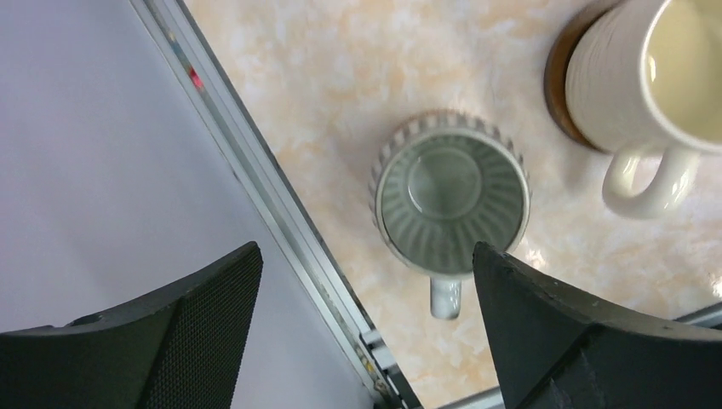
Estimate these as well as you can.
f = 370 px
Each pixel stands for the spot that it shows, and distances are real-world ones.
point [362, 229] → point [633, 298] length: 22.0 centimeters.
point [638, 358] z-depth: 6.1 centimeters.
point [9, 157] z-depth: 17.1 centimeters.
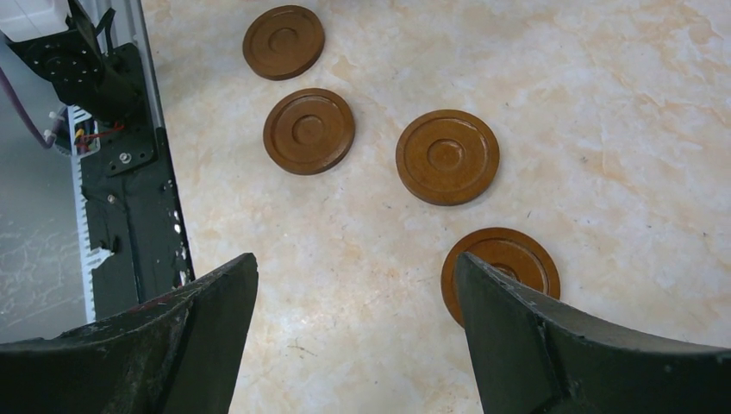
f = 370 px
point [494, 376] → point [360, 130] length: 36.0 centimeters.
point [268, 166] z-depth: 44.2 centimeters.
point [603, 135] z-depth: 39.0 centimeters.
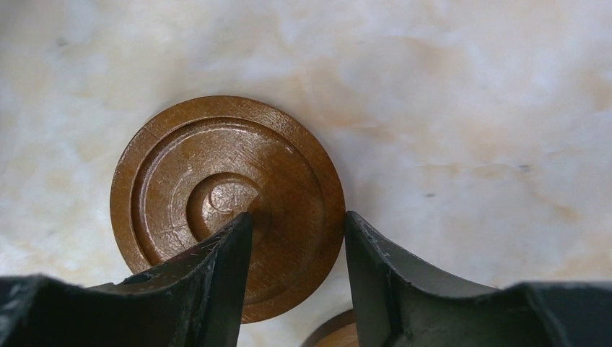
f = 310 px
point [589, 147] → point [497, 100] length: 5.0 centimeters.
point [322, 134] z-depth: 14.8 centimeters.
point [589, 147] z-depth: 14.6 centimeters.
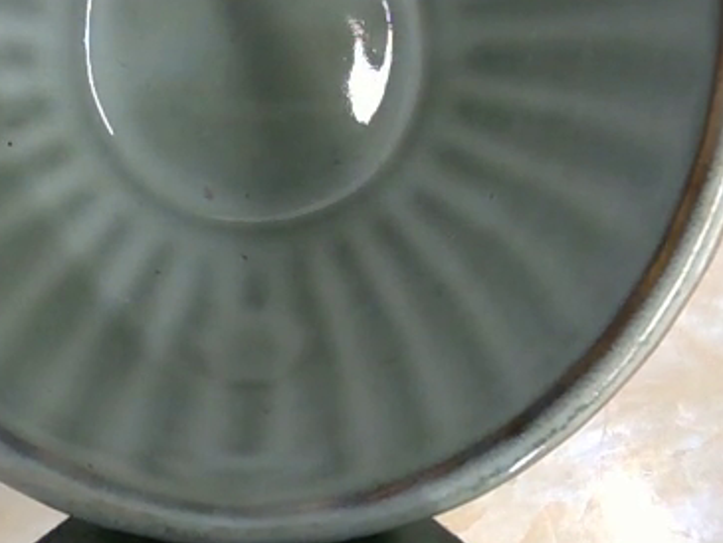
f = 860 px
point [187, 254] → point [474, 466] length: 5.6 centimeters.
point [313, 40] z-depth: 12.9 centimeters.
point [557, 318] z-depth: 9.4 centimeters.
